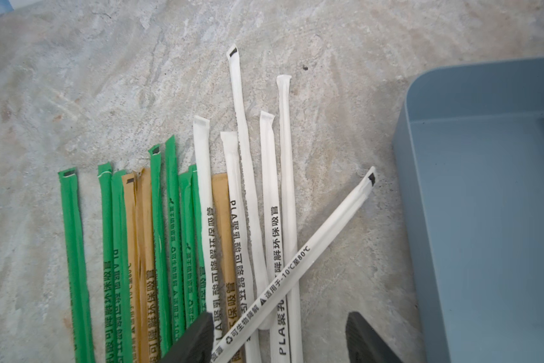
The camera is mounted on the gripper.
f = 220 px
What's the spacing between the jaw tips and the slanted straw at column 310, row 251? Report lengths in cm.
5.4 centimetres, roughly.
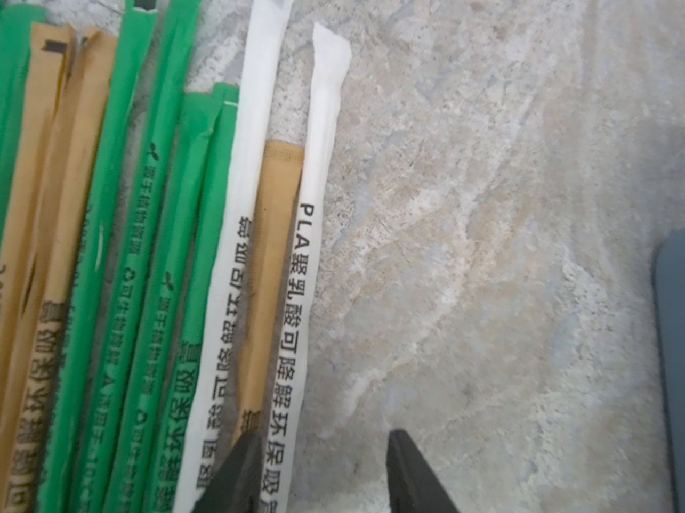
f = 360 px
What's the spacing between the jaw tips and the white printed straw at column 303, row 302? Report lengths in cm.
3.9 centimetres, roughly.
